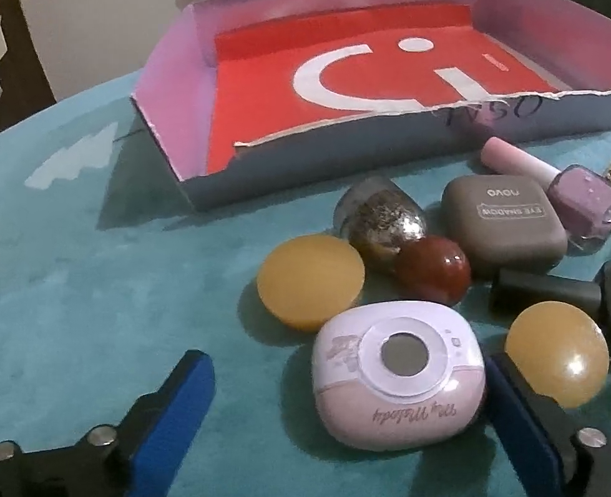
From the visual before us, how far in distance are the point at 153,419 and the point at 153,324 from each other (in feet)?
0.245

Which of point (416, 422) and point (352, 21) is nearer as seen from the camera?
point (416, 422)

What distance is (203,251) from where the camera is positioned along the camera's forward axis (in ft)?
0.562

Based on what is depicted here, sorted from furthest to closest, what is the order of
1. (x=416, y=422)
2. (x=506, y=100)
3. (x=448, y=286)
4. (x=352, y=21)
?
(x=352, y=21) > (x=506, y=100) > (x=448, y=286) > (x=416, y=422)

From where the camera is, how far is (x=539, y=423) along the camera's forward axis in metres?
0.067

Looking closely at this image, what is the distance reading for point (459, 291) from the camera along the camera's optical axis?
0.123 metres

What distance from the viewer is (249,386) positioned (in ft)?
0.411

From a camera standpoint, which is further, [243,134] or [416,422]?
[243,134]

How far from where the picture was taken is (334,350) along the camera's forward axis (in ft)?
0.350

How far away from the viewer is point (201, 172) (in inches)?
8.00

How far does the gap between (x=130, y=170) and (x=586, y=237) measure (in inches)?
10.21

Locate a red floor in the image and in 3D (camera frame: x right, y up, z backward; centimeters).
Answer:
(391, 79), at (6.2, 12.6, -26.3)

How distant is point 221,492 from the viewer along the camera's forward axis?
0.332ft

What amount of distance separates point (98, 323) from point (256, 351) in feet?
0.254

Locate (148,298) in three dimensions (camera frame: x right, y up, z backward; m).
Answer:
(-0.069, -0.021, -0.157)

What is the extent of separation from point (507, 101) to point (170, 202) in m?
0.180

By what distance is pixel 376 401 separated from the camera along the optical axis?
3.69 inches

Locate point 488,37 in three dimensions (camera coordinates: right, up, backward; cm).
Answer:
(18.3, 22.0, -32.1)
